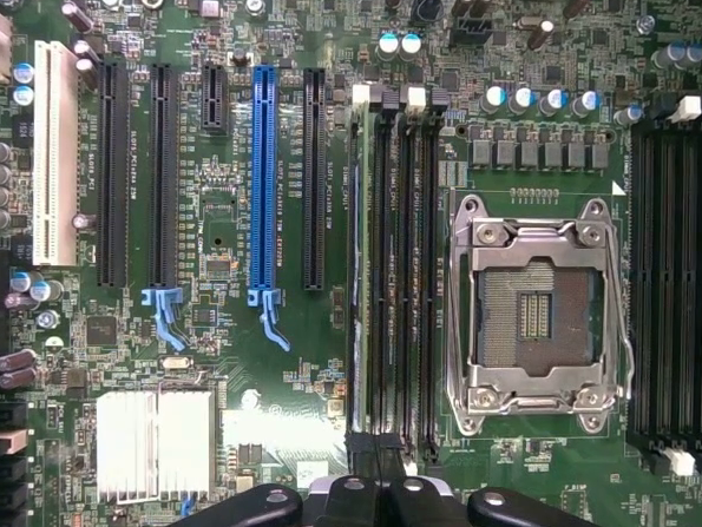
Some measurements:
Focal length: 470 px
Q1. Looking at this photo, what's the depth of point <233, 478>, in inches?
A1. 7.6

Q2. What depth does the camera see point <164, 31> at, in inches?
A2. 7.7

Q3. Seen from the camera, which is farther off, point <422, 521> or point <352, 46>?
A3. point <352, 46>

